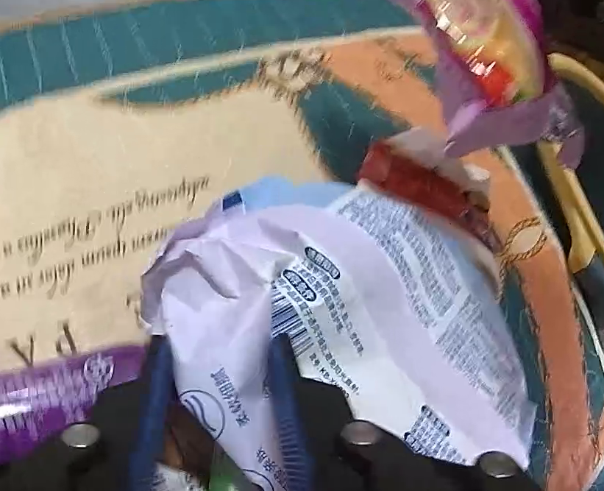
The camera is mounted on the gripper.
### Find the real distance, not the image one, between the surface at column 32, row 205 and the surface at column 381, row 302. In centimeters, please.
14 cm

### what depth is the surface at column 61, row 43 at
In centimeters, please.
19 cm

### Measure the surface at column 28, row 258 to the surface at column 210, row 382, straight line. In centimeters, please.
10 cm

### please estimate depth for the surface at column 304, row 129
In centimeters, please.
23 cm

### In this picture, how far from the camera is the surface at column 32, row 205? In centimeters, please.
16 cm

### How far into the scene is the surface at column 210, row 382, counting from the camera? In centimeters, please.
11 cm

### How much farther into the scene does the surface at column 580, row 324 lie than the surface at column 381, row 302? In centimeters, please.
13 cm

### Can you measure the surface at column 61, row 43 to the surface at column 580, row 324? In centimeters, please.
36 cm

